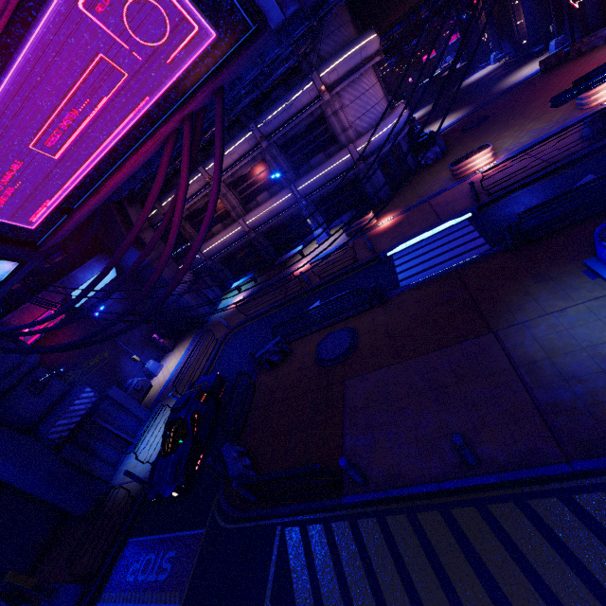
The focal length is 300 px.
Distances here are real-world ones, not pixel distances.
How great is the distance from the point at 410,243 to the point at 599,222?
726cm

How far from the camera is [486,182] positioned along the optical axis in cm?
1585

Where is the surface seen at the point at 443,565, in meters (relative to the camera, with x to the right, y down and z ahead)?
(2.75, 5.13, 5.92)

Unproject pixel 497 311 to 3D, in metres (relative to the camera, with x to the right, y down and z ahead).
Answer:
(6.04, 0.25, 9.41)

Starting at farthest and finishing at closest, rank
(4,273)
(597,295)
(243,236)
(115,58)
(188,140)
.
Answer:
1. (243,236)
2. (597,295)
3. (4,273)
4. (188,140)
5. (115,58)

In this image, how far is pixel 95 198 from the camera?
4180mm

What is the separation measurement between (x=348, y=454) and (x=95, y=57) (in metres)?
9.38

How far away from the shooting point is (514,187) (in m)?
14.0

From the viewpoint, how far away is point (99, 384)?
20.0 meters

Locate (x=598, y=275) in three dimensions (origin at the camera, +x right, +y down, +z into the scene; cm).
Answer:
(809, -76, 829)

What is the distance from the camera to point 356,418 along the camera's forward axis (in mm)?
9414

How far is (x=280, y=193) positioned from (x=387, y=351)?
16.0 metres

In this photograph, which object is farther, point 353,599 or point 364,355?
point 364,355

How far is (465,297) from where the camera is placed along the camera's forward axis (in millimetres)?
10594

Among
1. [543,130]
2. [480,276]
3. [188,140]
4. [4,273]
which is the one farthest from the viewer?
[543,130]

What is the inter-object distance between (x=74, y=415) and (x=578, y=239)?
22530mm

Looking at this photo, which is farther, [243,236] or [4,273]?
[243,236]

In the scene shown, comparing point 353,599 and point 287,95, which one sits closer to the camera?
point 353,599

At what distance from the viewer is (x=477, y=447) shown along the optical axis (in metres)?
6.93

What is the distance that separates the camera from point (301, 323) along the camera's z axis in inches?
642

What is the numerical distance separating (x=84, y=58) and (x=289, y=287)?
16.5 m

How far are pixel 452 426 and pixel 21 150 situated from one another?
9.37m

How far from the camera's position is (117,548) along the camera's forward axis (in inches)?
444
